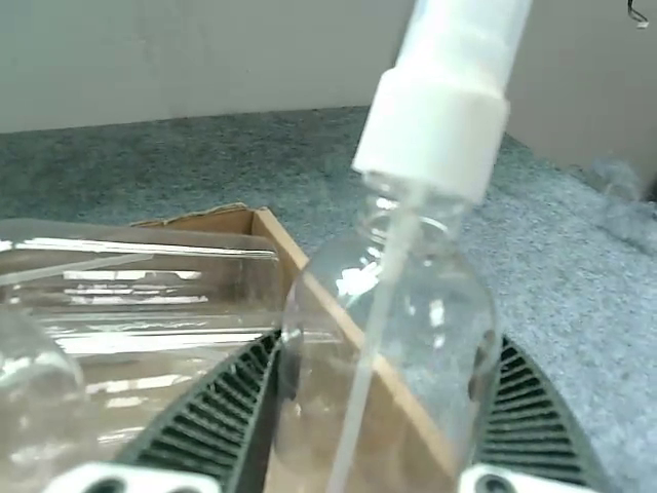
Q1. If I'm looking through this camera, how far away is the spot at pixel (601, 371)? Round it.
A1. ~8 in

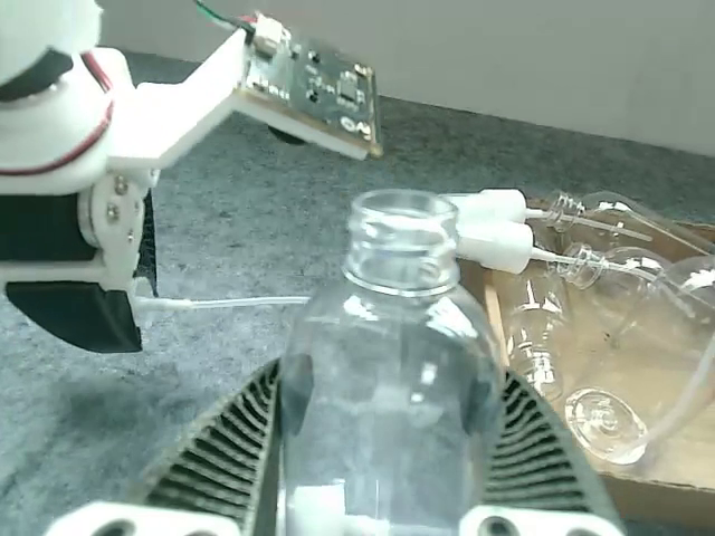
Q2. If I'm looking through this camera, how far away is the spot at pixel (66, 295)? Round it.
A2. ~5 in

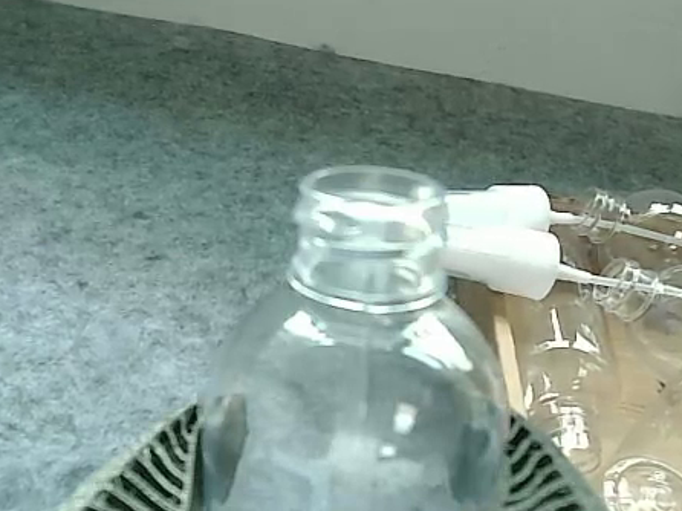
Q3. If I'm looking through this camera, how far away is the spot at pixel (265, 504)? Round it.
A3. ~4 in

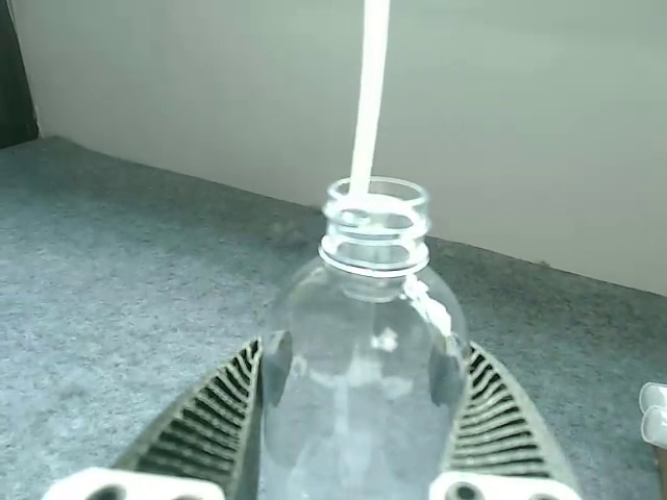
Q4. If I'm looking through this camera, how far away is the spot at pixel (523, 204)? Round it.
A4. ~18 in

